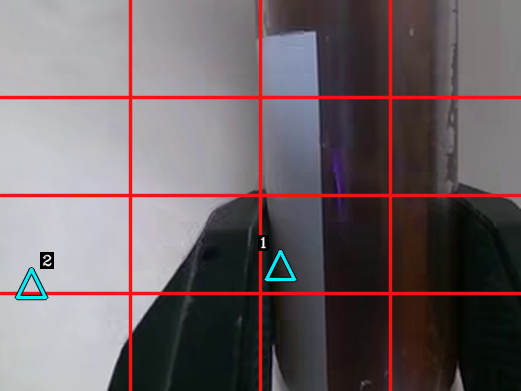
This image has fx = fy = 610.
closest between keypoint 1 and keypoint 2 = Keypoint 1
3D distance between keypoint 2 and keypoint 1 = 6.2 centimeters
